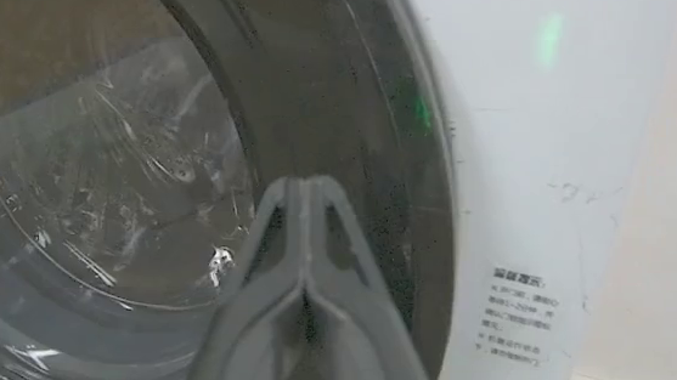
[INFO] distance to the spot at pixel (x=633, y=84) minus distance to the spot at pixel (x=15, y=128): -13.9 cm
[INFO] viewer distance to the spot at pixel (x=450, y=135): 25.9 cm
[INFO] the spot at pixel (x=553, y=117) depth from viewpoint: 24.9 cm
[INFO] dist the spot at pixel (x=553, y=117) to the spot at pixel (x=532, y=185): 3.1 cm
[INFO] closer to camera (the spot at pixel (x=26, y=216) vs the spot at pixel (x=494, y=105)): The spot at pixel (x=494, y=105)
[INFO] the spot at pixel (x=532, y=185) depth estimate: 26.1 cm
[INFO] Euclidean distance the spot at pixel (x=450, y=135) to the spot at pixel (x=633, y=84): 7.2 cm
